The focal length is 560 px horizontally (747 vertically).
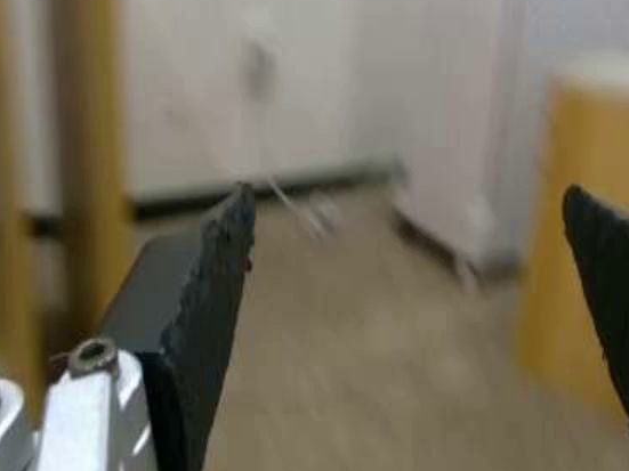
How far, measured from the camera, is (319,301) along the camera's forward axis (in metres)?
1.124

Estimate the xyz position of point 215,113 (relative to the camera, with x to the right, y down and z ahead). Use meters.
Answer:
(-0.255, -0.240, 1.477)

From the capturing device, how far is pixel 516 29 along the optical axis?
118.7 centimetres

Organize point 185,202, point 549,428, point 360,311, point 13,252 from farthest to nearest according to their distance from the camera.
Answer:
point 185,202, point 360,311, point 549,428, point 13,252

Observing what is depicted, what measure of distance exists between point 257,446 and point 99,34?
448 mm

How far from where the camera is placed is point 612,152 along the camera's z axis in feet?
2.733

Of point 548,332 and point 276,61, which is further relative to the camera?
point 276,61

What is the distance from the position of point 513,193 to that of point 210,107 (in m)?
0.785

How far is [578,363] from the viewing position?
921 mm

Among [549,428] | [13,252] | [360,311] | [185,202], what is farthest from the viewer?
[185,202]

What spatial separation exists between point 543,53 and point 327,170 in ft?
2.207

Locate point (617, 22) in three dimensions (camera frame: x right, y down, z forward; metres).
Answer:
(0.808, -0.428, 1.402)

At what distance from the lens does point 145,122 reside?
1.407 metres

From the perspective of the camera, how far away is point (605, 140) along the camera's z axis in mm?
839

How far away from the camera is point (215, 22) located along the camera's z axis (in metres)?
1.405

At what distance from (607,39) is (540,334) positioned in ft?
2.519

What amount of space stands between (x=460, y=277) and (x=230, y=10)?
2.486 ft

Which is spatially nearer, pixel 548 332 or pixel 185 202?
pixel 548 332

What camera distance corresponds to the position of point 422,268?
128.2cm

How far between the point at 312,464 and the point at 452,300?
52.1cm

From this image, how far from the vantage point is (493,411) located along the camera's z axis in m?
0.882

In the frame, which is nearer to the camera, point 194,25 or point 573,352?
point 573,352

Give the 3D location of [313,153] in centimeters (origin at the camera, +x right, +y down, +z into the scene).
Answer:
(0.0, -18.1, 163.7)
